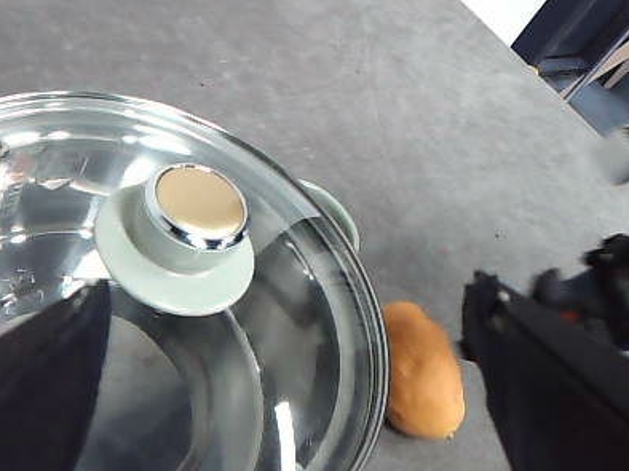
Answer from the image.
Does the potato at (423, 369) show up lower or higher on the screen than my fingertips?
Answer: lower
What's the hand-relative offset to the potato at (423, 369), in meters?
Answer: 0.088 to the right; 0.230 down; 0.284 forward
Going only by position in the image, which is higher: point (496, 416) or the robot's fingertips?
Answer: the robot's fingertips
